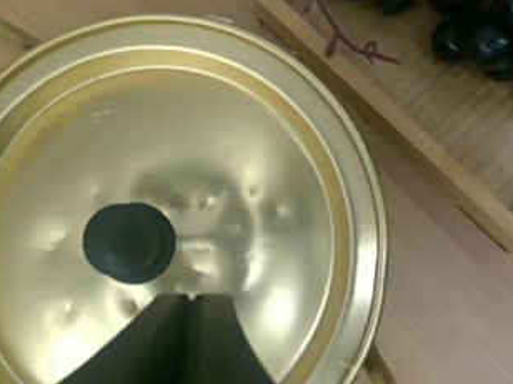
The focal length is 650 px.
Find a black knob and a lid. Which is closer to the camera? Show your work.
Black knob: at (129, 240), depth ≈ 20.3 cm
Lid: at (180, 117), depth ≈ 24.0 cm
Compare the depths: 20.3 < 24.0
Answer: black knob
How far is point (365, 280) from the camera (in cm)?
21.9
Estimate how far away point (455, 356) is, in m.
0.285
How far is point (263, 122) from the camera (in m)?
0.237
